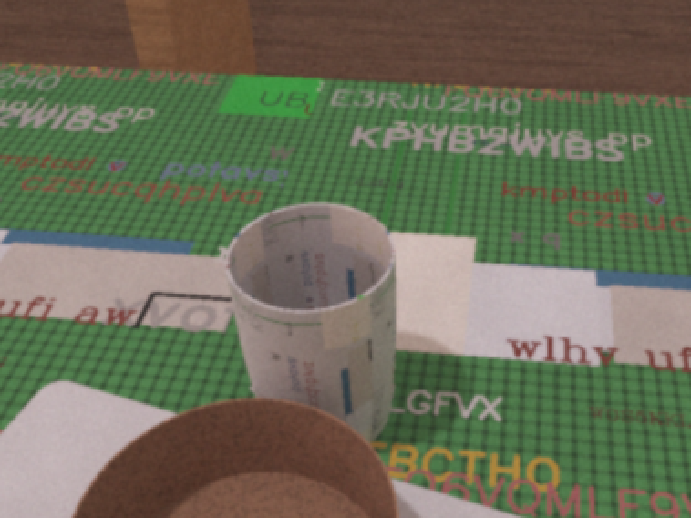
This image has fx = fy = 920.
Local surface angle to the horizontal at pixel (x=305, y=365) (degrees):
89
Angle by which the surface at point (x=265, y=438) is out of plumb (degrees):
2
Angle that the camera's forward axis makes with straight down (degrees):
50
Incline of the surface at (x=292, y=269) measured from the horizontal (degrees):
89
